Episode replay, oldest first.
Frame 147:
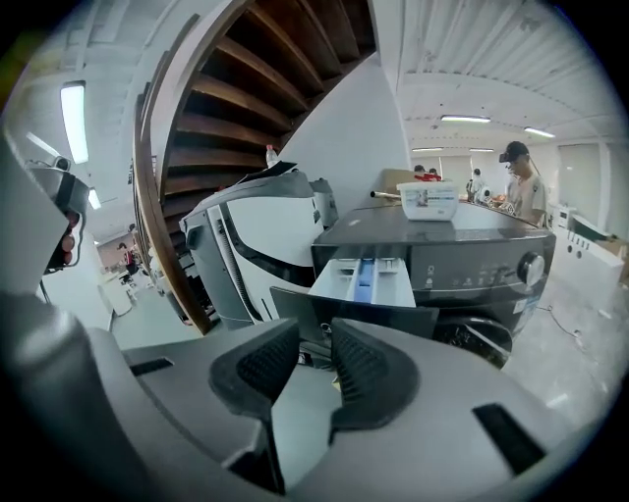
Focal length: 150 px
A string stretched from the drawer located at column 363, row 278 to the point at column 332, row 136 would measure 1646 mm.
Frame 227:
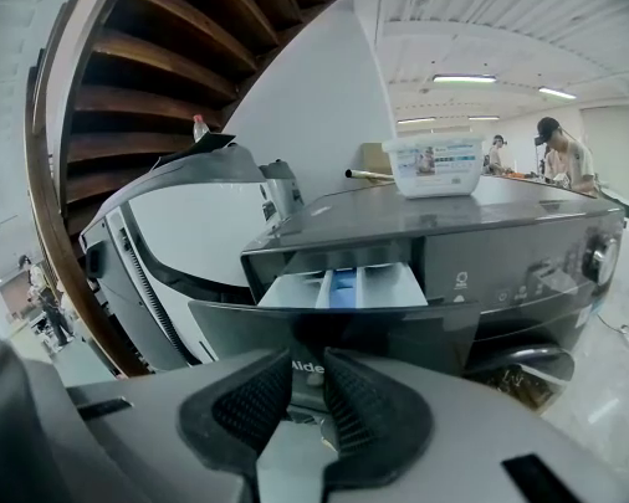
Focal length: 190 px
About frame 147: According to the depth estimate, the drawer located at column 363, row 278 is 265 mm from the camera.
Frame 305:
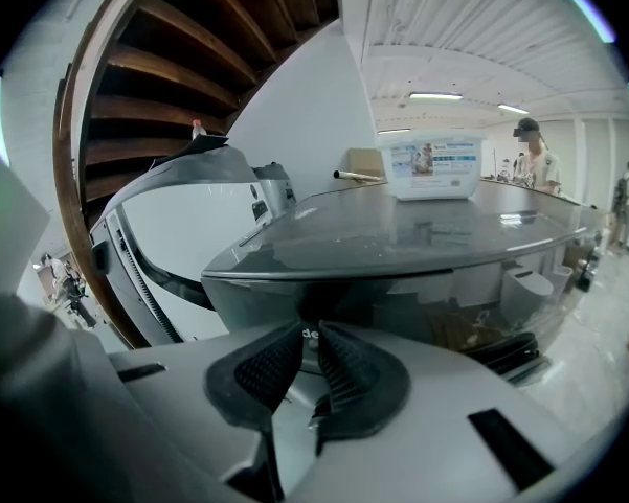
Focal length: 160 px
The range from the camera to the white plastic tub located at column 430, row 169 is 170 mm.
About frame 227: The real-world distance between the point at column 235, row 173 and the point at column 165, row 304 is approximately 403 mm.
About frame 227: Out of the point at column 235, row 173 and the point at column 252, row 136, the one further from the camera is the point at column 252, row 136.
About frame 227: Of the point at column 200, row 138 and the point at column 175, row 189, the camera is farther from the point at column 200, row 138.
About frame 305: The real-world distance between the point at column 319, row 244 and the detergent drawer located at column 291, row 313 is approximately 60 mm.
